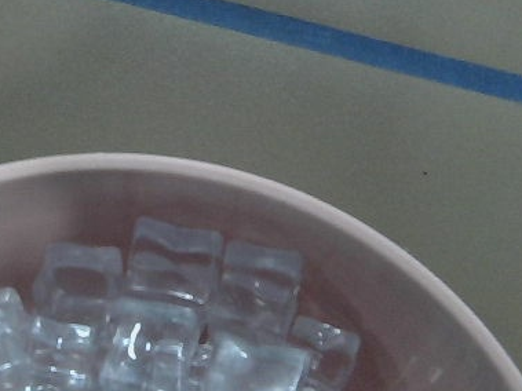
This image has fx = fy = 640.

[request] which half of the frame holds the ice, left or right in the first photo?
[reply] left
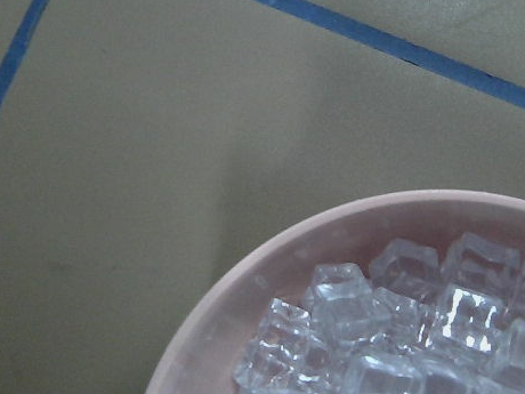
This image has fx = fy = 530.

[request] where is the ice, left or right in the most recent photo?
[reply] right
